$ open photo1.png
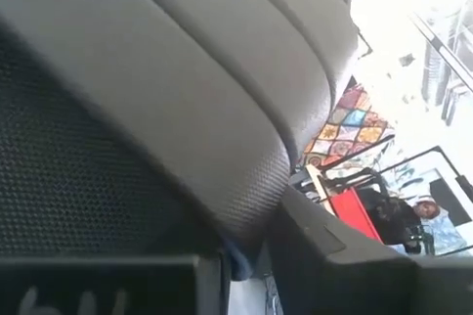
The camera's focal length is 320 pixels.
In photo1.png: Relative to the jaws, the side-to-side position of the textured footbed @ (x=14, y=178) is 6.4 cm left.
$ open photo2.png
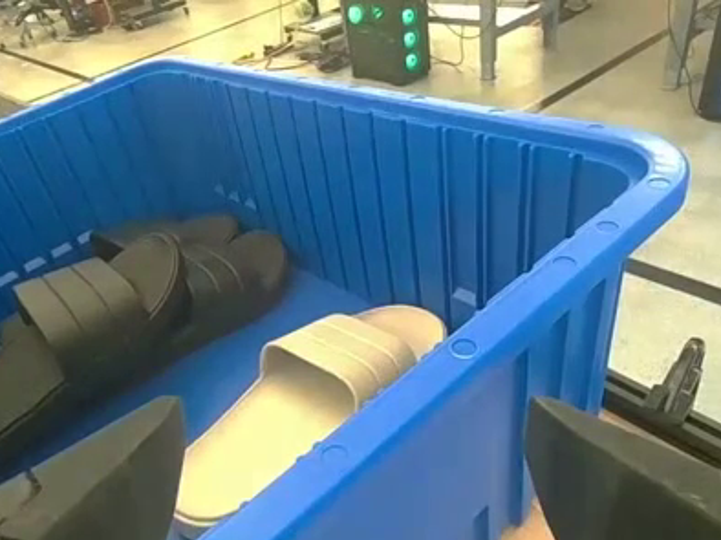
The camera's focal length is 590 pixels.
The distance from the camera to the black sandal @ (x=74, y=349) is 45.7 cm.
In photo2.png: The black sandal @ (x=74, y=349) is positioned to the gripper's left.
